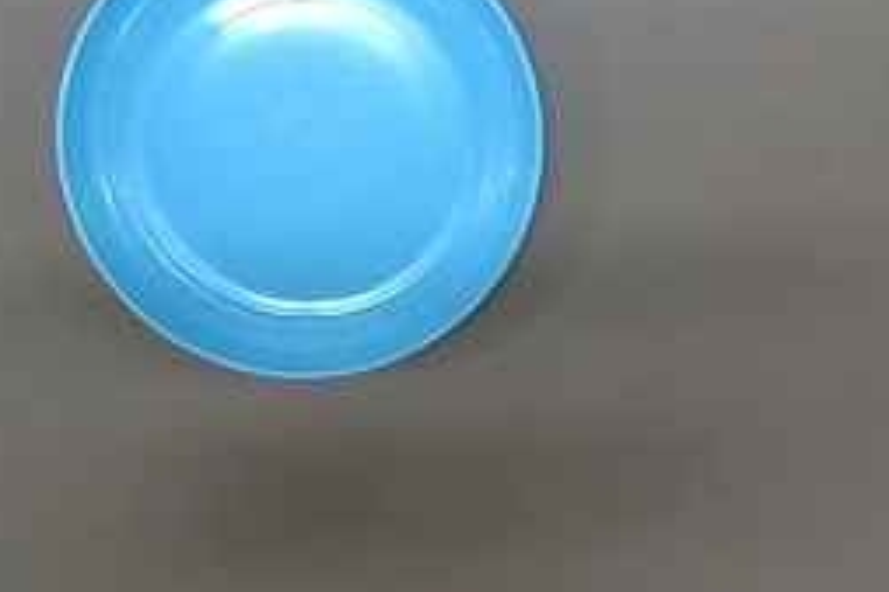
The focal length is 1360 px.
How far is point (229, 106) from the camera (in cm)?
56.9
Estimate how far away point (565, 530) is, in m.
0.612
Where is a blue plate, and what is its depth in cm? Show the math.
Location: (295, 96)
Opposite edges: (61, 138), (540, 138)
Size in pixels = 540 - 61 = 479 px
True size: about 19.7 cm
Depth = focal length * true size / size in pixels = 1360 * 19.7 / 479 = 55.9 cm
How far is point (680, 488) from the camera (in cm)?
61.2
